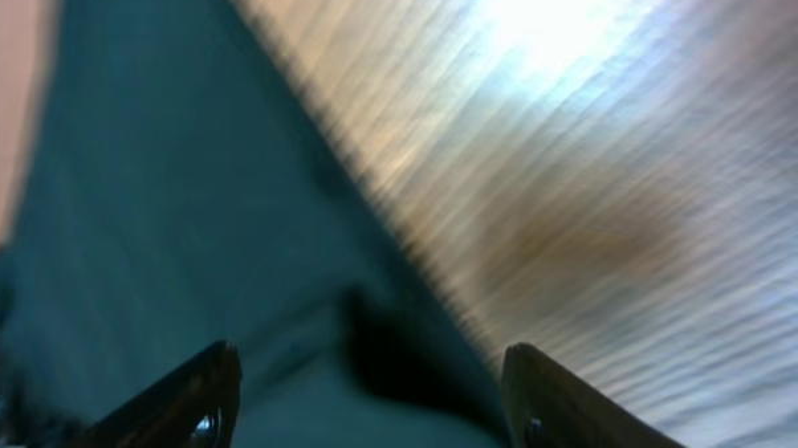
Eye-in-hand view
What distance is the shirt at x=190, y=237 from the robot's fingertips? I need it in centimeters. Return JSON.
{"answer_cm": 13.0}
